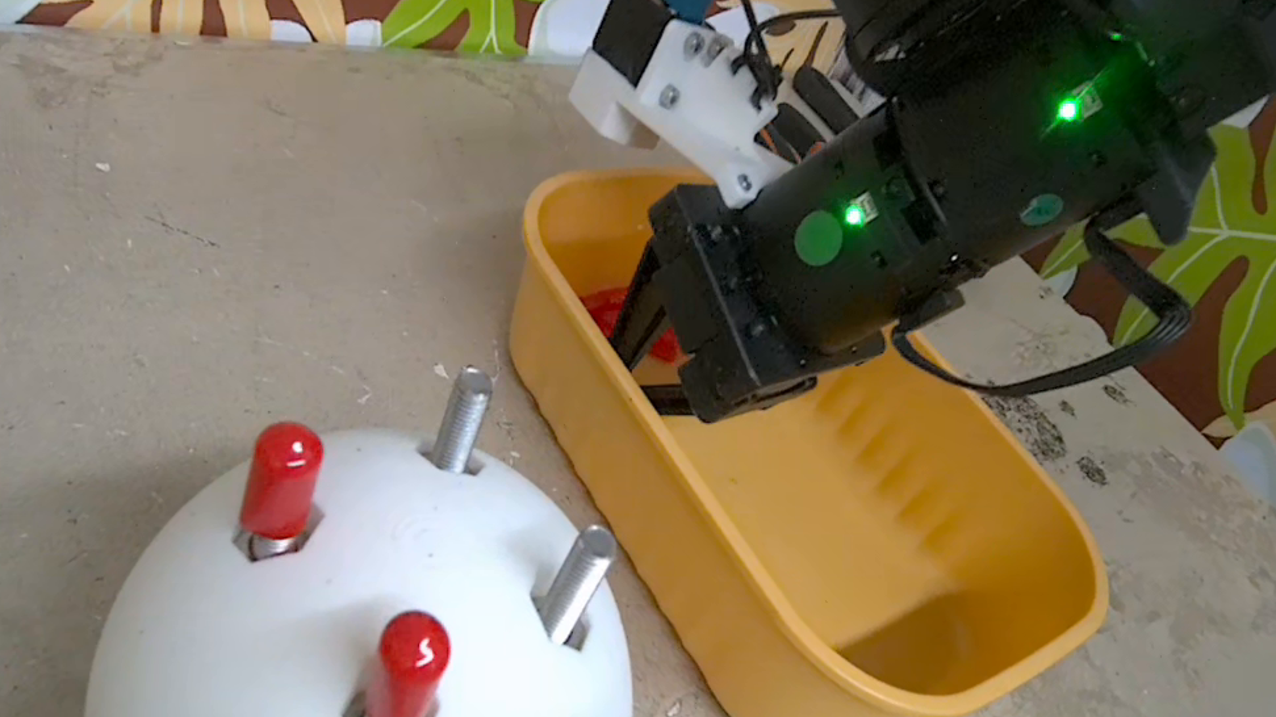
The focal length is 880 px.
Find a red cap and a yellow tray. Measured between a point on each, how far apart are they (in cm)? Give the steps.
Red cap: at (288, 457), depth ≈ 14.7 cm
Yellow tray: at (866, 561), depth ≈ 38.0 cm
Offset in the image plane ≈ 17.6 cm
Depth offset = 38.0 - 14.7 = 23.3 cm
Straight-line distance = √(offset in the image plane² + depth offset²) = √(17.6² + 23.3²) = 29.2 cm
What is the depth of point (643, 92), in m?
0.303
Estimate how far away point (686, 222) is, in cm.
27.4
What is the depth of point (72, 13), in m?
0.453
